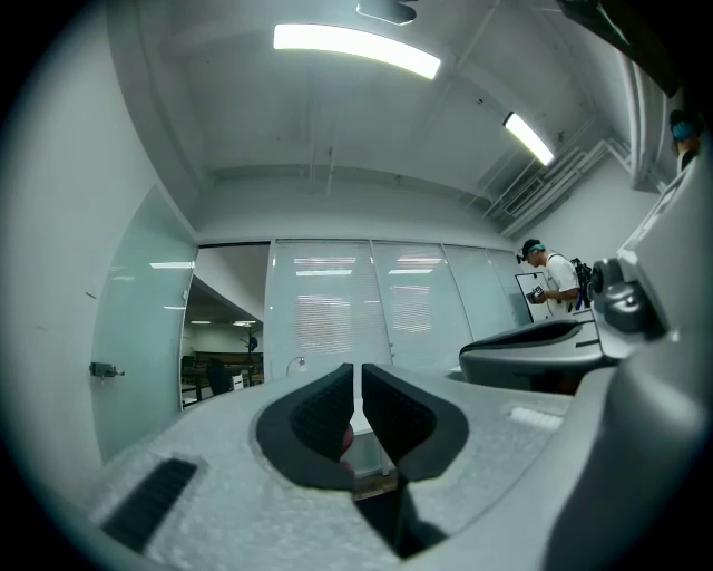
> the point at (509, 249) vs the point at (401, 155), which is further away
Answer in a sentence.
That would be the point at (509, 249).
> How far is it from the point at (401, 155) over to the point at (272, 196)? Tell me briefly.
Best guess: 1.69 m.
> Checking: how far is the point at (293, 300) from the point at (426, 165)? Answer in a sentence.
It's about 2.37 m.
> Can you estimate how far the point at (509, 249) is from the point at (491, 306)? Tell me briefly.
Looks like 1.55 m.
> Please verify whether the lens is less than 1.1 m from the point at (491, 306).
No.
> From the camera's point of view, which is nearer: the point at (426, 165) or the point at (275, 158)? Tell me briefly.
Going with the point at (275, 158).
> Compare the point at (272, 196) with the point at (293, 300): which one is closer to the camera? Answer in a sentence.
The closer one is the point at (293, 300).
